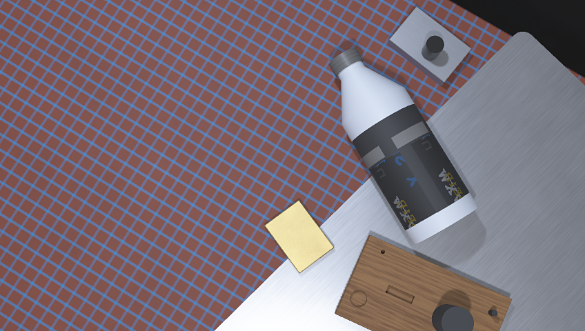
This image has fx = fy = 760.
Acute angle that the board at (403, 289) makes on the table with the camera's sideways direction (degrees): 24
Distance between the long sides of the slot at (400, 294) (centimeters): 0.8
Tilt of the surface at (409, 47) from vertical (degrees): 90
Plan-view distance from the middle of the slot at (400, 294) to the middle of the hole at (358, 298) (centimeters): 3.8
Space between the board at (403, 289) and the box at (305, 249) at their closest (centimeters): 2.5
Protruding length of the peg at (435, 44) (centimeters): 2.5
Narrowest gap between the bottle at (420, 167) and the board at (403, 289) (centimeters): 1.0
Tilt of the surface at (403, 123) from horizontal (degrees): 15
